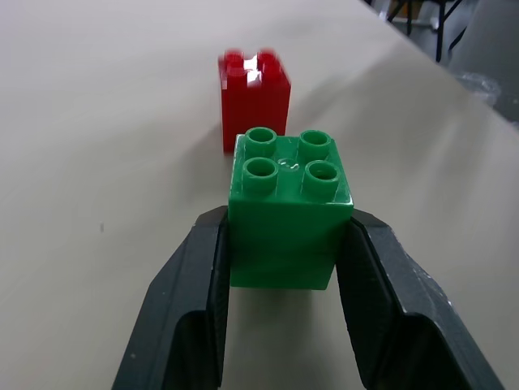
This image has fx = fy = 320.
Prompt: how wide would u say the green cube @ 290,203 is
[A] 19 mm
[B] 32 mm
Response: B

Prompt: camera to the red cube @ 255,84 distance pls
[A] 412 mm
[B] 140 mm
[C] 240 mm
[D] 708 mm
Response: B

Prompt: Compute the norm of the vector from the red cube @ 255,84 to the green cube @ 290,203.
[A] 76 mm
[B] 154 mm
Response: A

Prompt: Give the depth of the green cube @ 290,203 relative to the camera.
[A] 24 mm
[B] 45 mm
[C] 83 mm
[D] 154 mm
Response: C

